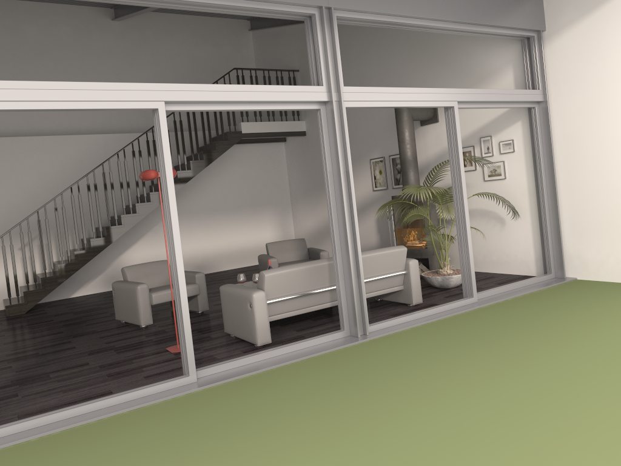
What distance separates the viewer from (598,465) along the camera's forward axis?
2455 mm

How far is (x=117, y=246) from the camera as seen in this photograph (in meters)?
10.4

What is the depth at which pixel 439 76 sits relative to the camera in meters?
8.13

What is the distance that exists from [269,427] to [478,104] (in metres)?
4.39

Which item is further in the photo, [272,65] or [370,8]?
[272,65]

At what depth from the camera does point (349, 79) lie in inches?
396

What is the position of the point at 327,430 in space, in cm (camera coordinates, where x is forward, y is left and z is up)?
(313, -10, -127)

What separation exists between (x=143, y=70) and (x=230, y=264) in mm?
4648

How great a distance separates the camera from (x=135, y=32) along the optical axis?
11710 millimetres

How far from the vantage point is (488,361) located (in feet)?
13.1

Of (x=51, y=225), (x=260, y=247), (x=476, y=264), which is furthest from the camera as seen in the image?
(x=260, y=247)

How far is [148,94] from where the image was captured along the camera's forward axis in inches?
161

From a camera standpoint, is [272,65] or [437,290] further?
[272,65]

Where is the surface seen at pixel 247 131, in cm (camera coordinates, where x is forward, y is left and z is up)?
(1082, 128, 163)

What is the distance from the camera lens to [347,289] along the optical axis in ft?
16.5

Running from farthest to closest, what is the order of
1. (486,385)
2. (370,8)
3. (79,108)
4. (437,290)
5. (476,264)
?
1. (476,264)
2. (437,290)
3. (370,8)
4. (79,108)
5. (486,385)

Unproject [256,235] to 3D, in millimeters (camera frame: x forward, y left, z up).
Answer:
(11951, 1207, -510)

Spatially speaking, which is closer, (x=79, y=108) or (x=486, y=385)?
(x=486, y=385)

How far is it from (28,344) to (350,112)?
21.5 ft

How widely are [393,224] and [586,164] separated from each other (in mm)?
3240

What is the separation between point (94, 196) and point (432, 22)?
725 cm

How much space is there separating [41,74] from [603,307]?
1054cm

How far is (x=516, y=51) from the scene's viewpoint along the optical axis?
22.9ft
